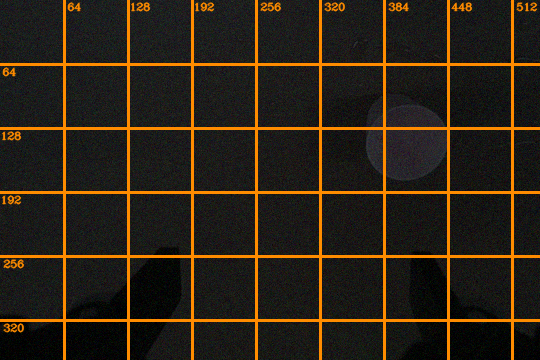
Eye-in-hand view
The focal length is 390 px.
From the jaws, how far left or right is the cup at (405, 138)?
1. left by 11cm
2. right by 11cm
2
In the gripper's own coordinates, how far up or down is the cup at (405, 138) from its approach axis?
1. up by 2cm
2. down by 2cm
1
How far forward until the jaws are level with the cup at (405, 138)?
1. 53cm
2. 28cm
2
